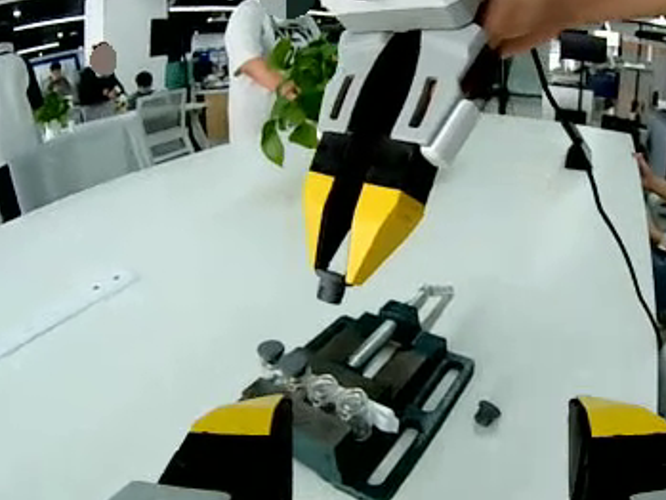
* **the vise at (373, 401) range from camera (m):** 0.237
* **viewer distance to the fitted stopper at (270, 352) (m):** 0.264
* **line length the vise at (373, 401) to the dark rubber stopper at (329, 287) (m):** 0.088
